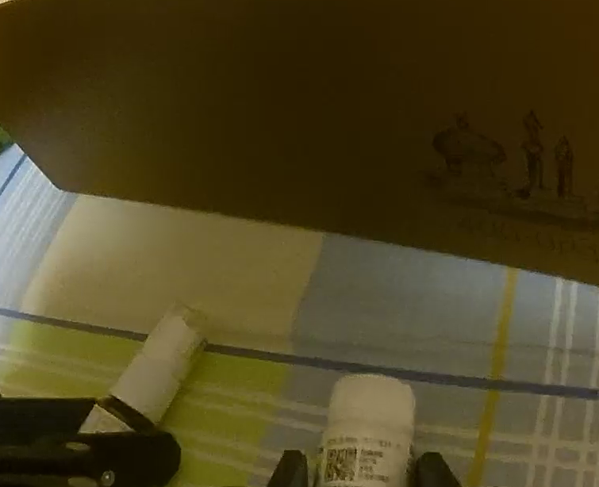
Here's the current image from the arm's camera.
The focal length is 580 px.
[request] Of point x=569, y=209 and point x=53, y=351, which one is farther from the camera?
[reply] point x=53, y=351
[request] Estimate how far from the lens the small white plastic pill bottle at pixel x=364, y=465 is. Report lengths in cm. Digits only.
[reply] 13.4
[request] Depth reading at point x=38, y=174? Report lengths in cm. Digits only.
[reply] 32.1
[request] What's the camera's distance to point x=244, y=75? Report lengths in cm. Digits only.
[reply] 16.0
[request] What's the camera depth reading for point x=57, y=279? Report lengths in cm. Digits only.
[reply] 26.4
